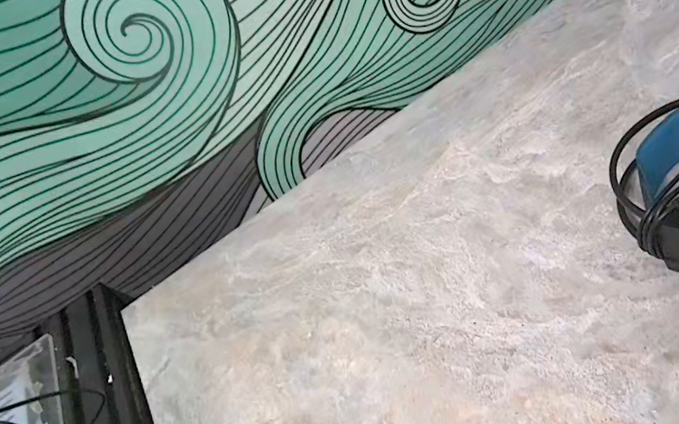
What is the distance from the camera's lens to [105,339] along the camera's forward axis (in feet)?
2.136

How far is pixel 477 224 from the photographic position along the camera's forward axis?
1.722 feet

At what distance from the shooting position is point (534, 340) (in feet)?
1.372

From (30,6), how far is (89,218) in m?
0.196

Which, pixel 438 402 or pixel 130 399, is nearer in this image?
pixel 438 402

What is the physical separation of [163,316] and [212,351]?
0.089 meters

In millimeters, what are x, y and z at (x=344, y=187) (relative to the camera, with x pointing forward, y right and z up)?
(651, 12, 23)

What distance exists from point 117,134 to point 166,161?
0.170 feet

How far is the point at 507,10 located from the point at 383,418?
544 mm

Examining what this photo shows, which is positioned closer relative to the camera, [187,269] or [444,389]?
[444,389]

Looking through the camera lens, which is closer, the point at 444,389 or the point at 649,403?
the point at 649,403

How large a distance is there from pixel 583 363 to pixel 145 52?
19.52 inches

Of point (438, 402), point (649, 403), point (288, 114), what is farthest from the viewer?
point (288, 114)

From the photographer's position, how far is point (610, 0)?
664mm

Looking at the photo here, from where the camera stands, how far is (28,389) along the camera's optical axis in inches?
25.55

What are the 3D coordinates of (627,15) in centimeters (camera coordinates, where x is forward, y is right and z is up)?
(63.2, 33.2, 21.5)

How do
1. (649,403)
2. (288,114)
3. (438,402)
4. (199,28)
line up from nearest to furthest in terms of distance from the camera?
(649,403) → (438,402) → (199,28) → (288,114)

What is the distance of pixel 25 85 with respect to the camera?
619mm

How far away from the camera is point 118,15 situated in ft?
2.031

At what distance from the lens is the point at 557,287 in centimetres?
43.8

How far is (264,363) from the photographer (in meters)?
0.533

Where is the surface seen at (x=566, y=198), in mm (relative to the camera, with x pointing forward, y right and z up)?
(496, 205, 13)

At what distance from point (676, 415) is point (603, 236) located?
158 millimetres
